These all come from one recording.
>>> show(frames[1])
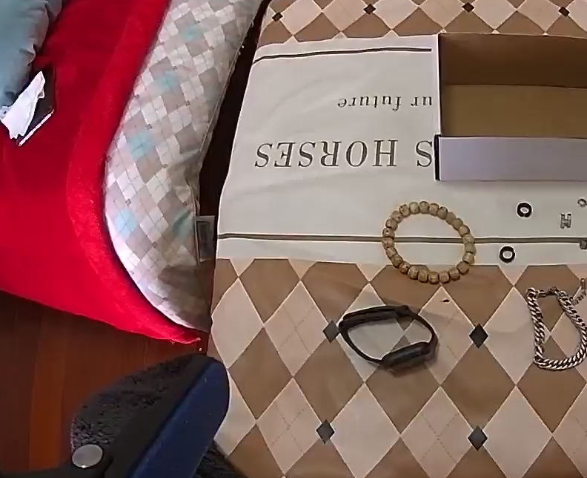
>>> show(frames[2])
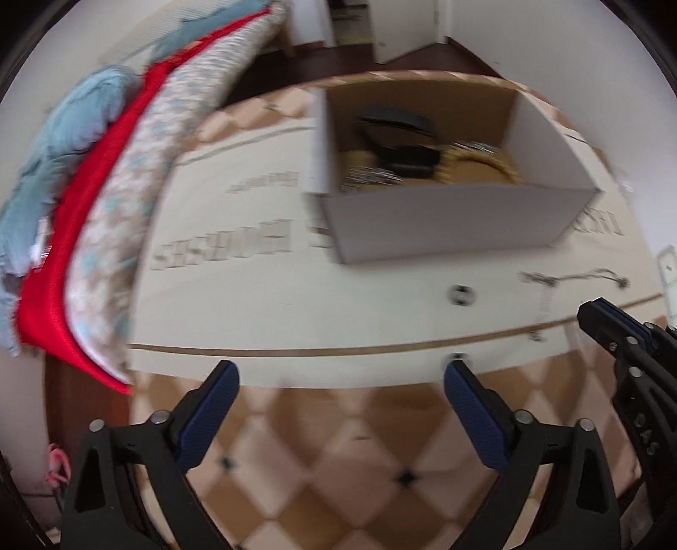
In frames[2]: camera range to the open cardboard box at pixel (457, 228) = 5.3 inches
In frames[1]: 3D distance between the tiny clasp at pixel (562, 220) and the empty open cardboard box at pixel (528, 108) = 4.9 inches
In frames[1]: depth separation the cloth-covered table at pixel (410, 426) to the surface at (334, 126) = 4.9 inches
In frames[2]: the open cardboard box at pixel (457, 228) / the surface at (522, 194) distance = 1.7 inches
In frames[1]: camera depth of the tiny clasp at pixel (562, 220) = 13.5 inches
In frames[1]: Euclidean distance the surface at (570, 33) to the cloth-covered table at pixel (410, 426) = 17.9 inches
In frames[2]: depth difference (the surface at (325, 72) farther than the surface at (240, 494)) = 39.7 inches
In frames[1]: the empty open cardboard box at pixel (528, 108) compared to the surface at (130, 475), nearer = the surface at (130, 475)
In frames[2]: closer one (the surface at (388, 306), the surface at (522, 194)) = the surface at (522, 194)
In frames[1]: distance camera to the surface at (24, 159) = 20.0 inches
